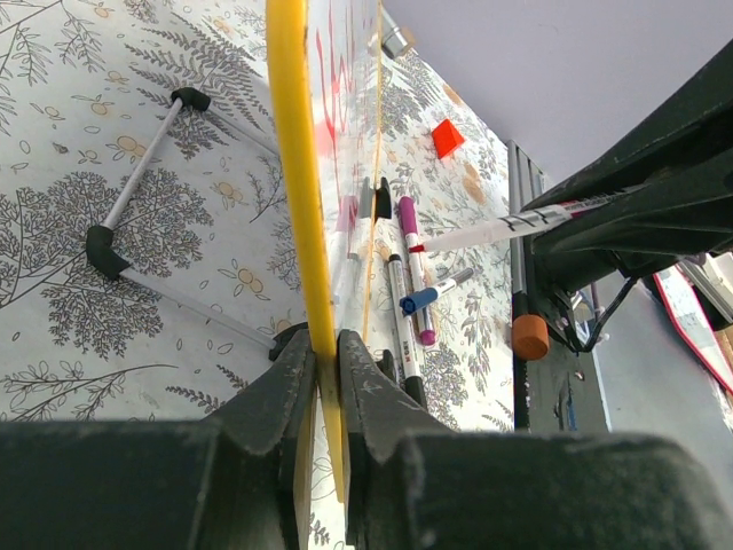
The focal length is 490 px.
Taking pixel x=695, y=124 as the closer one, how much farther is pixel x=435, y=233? 26.5 cm
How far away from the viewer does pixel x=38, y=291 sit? 18.6 cm
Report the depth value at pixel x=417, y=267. 38.3 cm
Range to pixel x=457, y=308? 40.9 cm
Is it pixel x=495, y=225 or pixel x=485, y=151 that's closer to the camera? Pixel x=495, y=225
